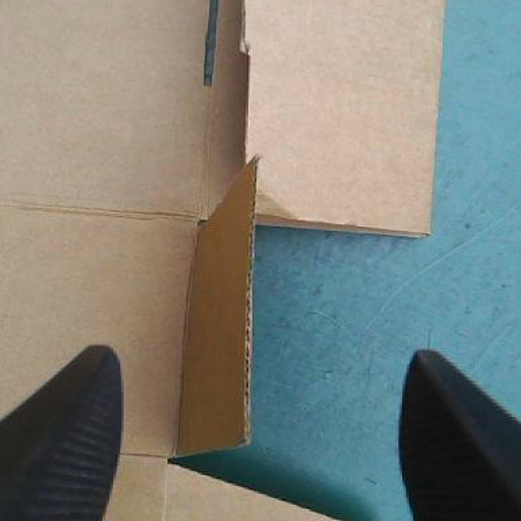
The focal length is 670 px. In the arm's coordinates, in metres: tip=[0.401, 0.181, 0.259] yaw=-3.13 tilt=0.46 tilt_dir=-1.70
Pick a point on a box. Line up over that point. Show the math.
Box: at (38, 130)
Spot straight below the gripper: (228, 327)
Gap right in the image ≈ -0.085 m
Gap up in the image ≈ 0.084 m
Image right, in the arm's axes = (cos(yaw), sin(yaw)) = (cos(-3.13), sin(-3.13)) = (-1.000, -0.012)
Image up, in the arm's axes = (-sin(yaw), cos(yaw)) = (0.012, -1.000)
Move = gap right * image right + gap up * image up = -0.085 * (-1.000, -0.012) + 0.084 * (0.012, -1.000) = (0.086, -0.083) m
New position = tip + move = (0.401, 0.181) + (0.086, -0.083) = (0.487, 0.098) m
Length of the move = sqrt(0.086^2 + (-0.083)^2) = 0.120 m
Already lined up (within 0.02 m)? 0.120 >= 0.02, so no
